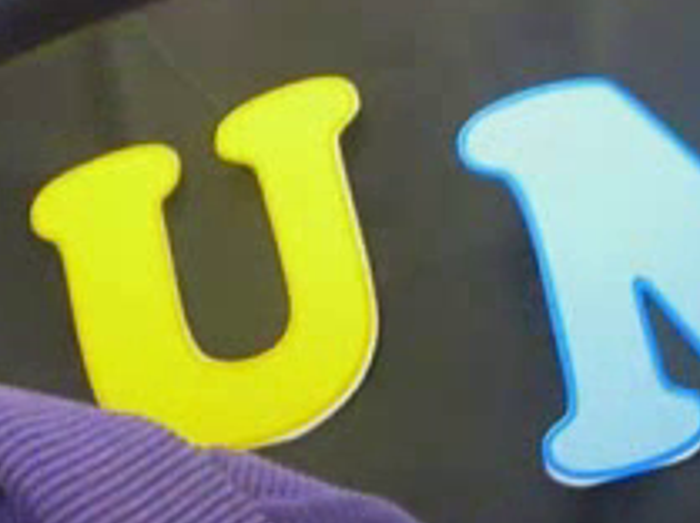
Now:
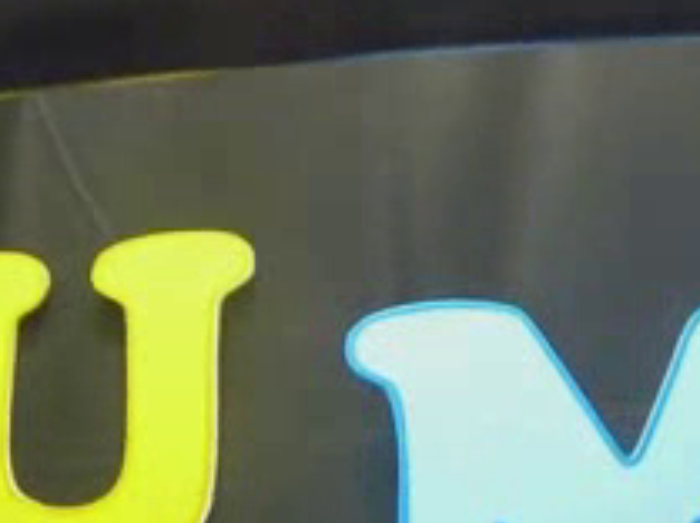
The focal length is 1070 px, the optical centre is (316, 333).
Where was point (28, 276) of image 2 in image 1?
[159, 162]
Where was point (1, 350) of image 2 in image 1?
[152, 234]
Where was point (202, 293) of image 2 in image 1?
[319, 136]
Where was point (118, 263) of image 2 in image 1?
[237, 129]
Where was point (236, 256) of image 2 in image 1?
[340, 95]
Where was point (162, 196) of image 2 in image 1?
[258, 59]
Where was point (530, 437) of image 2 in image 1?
[646, 193]
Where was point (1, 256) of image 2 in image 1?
[130, 151]
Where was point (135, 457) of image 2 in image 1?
[299, 298]
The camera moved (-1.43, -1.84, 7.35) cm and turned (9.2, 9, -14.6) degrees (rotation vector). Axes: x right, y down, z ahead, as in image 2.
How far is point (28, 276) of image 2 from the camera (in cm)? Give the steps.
In image 1: (159, 162)
Lens distortion: too large to triangulate
Depth by eye ≈ 81.6 cm
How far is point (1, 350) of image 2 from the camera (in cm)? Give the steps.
In image 1: (152, 234)
Lens distortion: too large to triangulate
Depth by eye ≈ 79.6 cm
